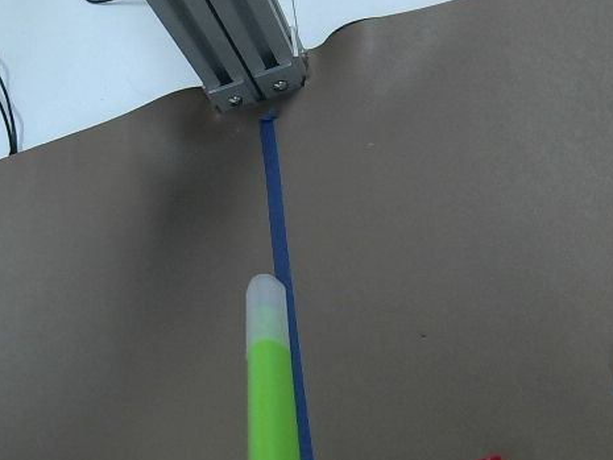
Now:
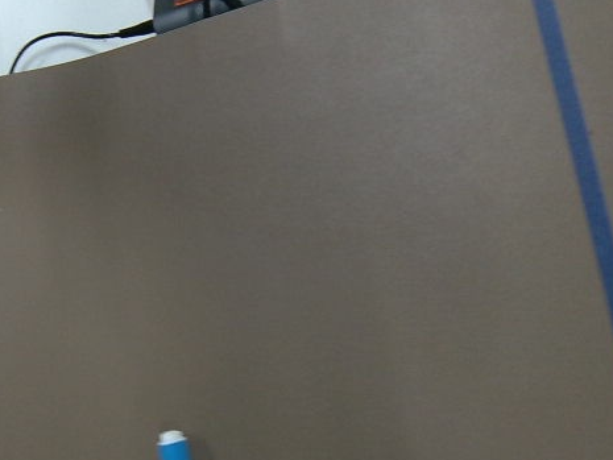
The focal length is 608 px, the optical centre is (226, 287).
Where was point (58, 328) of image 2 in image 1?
[458, 252]
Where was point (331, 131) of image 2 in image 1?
out of view
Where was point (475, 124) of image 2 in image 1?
out of view
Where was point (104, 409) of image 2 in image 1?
[530, 334]
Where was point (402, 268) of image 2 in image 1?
out of view
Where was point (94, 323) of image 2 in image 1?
[504, 244]
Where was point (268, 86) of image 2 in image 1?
out of view
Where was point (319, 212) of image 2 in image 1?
out of view
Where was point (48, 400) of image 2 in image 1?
[452, 327]
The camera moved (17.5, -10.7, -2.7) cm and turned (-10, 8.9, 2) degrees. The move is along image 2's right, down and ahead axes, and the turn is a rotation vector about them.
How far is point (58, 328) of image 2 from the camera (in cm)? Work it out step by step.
Same point in image 1: (458, 252)
Lens distortion: small
Without the rotation = (458, 252) rotated by (10, -8.9, -2) degrees = (356, 141)
Shift in x = 356 - 58 = 298 px
Pixels from centre = 356 - 226 = 130 px
Depth = (focal length * move right - pixels from centre * move ahead) / shift = (608 * 17.5 - 130 * (-2.7)) / 298 = (10640 - (-351)) / 298 = 10991 / 298 = 36.9 cm
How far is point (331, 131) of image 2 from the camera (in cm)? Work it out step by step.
Same point in image 1: out of view, so can't triangulate
Estimated depth ≈ 34.4 cm
